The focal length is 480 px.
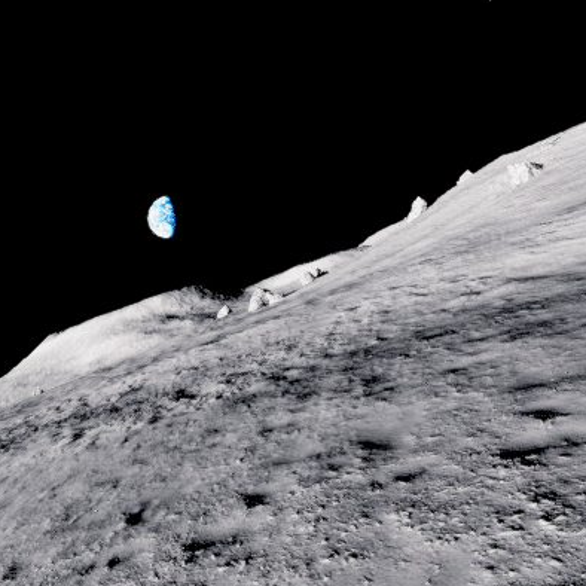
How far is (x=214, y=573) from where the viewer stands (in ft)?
17.5

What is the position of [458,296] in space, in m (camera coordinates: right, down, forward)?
(6.47, 0.16, 18.41)

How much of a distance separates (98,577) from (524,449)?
5585 mm

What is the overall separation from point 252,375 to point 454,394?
1129cm

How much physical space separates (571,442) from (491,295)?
462 inches

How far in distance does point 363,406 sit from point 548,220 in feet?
77.9

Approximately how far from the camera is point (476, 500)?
4838 mm

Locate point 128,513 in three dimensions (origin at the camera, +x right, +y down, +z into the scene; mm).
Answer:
(-2806, 3787, 8238)

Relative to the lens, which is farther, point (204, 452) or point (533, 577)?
point (204, 452)

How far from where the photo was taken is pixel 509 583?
361 centimetres

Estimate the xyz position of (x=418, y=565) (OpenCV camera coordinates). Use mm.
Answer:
(1110, 2407, 4191)

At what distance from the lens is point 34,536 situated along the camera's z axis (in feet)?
29.2

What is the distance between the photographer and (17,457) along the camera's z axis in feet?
64.9

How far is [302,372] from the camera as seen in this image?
15.3m

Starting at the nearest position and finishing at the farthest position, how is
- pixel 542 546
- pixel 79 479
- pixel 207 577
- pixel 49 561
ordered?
pixel 542 546, pixel 207 577, pixel 49 561, pixel 79 479

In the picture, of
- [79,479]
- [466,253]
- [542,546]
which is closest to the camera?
[542,546]

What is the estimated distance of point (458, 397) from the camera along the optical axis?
312 inches

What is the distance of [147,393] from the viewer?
83.1ft

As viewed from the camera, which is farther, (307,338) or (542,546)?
(307,338)

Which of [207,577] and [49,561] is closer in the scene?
[207,577]

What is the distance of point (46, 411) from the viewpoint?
128ft

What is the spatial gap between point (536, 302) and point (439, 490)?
932 centimetres

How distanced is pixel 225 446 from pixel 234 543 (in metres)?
4.36
